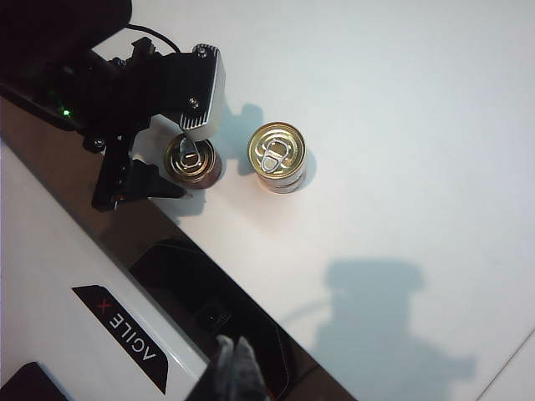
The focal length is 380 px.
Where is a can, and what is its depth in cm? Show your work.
Position in the image: (276, 149)
Edges: (248, 157), (305, 157)
Apparent span = 305 − 248 = 57 px
Physical span ≈ 5.3 cm
Distance from the camera = focal length × physical span ÷ apparent span = 380 × 5.3 ÷ 57 = 35.3 cm
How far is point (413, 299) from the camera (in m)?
0.383
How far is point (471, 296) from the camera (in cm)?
37.9
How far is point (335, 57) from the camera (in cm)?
43.8
